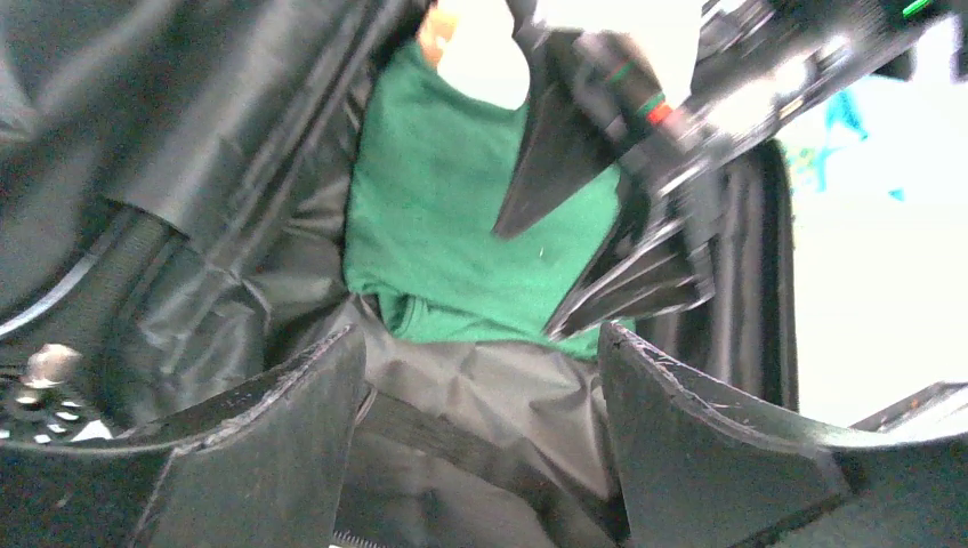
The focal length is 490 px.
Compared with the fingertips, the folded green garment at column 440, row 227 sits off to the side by 32 millimeters to the left.
